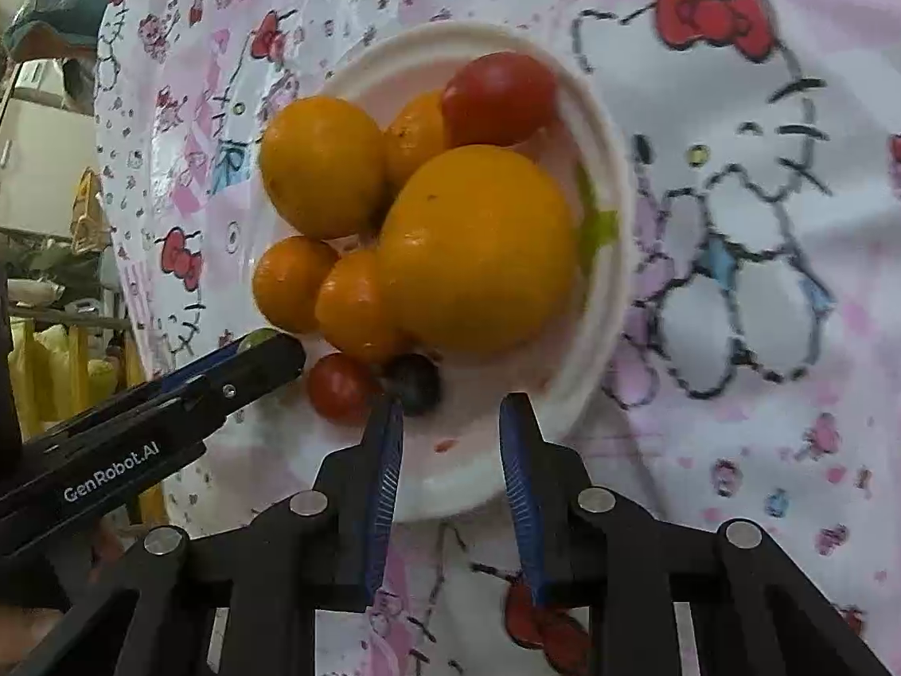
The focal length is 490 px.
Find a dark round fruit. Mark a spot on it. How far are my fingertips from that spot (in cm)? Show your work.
Where the fingertips would meet: at (452, 423), depth ≈ 12.9 cm
Dark round fruit: at (411, 376), depth ≈ 17.8 cm
Ahead = object depth − fingertip depth = 17.8 − 12.9 = 4.9 cm
Right of the fingertips ≈ -1.4 cm
Down from the fingertips ≈ -0.4 cm
Total distance = √(ahead² + right² + down²) = √(4.9² + (-1.4)² + (-0.4)²) = 5.1 cm
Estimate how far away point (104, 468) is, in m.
0.103
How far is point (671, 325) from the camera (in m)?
0.129
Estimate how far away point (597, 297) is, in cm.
13.1
